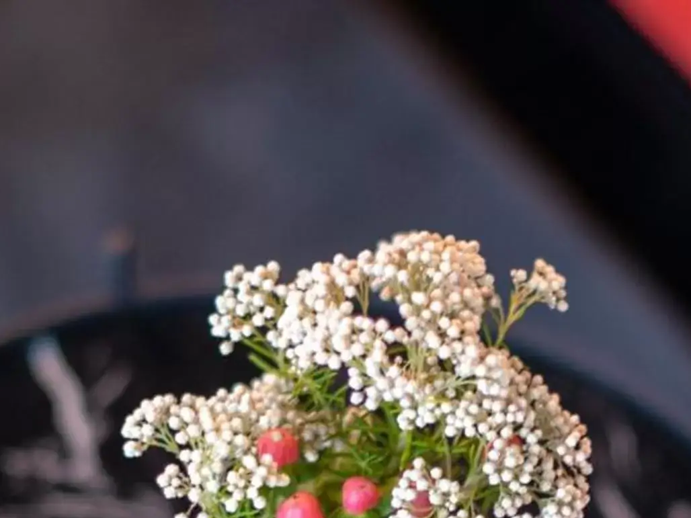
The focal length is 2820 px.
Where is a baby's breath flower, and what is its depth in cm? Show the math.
Location: (403, 377)
Endpoints: (145, 402), (589, 470)
Span in the image = √((589 − 145)² + (470 − 402)²) = 449 px
True span ≈ 13.3 cm
Distance from the camera = focal length × true span / span in the image = 2820 × 13.3 / 449 = 83.5 cm
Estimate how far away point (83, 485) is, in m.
1.134
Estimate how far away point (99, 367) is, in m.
1.154
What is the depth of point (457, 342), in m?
0.819
